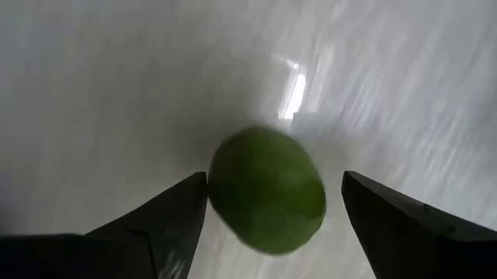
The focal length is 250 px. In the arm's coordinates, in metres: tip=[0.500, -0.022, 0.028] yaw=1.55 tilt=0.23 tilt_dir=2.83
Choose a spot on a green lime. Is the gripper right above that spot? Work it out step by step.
Green lime: pixel (267, 190)
Going straight down, the gripper lands at: (275, 183)
Error right in the picture: about -0.006 m
Error up in the picture: about 0.002 m
Picture right, in the arm's axes = (cos(yaw), sin(yaw)) = (cos(1.55), sin(1.55)) = (0.021, 1.000)
Picture up, in the arm's axes = (-sin(yaw), cos(yaw)) = (-1.000, 0.021)
Move = error right * picture right + error up * picture up = -0.006 * (0.021, 1.000) + 0.002 * (-1.000, 0.021) = (-0.002, -0.006) m
New position = tip + move = (0.500, -0.022) + (-0.002, -0.006) = (0.498, -0.028) m
Distance to move = sqrt((-0.002)^2 + (-0.006)^2) = 0.006 m
Lined up (within 0.02 m)? 0.006 < 0.02, so yes
